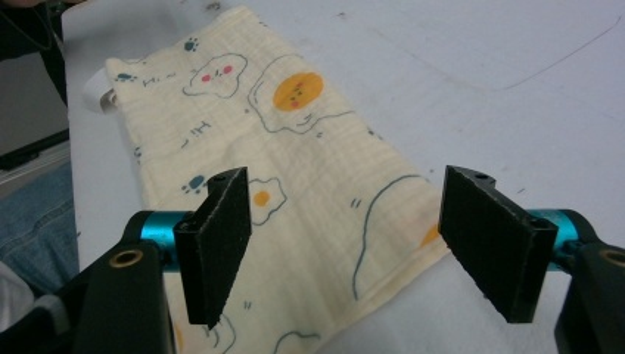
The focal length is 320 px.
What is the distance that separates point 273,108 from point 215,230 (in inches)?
5.90

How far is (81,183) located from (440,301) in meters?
0.239

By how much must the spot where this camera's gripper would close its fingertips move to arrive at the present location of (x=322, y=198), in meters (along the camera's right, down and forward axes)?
(-0.004, 0.005, 0.054)

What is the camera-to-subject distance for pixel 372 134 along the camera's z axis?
6.91 inches

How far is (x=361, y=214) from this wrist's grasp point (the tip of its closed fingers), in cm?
4.2

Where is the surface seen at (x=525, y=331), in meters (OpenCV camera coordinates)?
(0.084, 0.061, 0.125)

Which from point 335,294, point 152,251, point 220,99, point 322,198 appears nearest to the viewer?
point 152,251

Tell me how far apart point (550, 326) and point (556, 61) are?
0.579ft

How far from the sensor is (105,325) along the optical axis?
0.159 feet

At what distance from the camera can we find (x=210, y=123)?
0.236 metres

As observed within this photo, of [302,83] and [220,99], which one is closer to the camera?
[302,83]

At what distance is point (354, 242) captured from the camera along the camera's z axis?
148 mm

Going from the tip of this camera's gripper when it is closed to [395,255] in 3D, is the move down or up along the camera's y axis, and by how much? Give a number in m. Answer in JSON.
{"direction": "down", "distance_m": 0.027}

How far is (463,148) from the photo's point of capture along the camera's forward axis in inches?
7.22

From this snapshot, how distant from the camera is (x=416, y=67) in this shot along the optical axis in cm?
23.4

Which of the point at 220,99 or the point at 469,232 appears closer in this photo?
the point at 469,232

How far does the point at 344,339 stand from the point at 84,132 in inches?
10.17

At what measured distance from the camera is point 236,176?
3.77 inches

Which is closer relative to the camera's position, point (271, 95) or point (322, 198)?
point (322, 198)

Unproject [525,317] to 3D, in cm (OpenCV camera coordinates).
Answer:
(4.7, 3.1, 7.0)

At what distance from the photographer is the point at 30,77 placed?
64.39 inches

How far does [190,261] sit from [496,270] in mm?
70

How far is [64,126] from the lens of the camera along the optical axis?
1326mm

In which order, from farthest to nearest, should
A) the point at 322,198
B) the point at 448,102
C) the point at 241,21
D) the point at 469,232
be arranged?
the point at 241,21, the point at 448,102, the point at 322,198, the point at 469,232

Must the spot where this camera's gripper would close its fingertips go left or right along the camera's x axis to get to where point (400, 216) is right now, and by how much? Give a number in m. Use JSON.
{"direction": "right", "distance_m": 0.030}

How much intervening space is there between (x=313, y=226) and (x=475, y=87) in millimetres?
144

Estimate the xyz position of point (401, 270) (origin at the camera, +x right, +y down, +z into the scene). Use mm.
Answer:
(38, 40, 137)
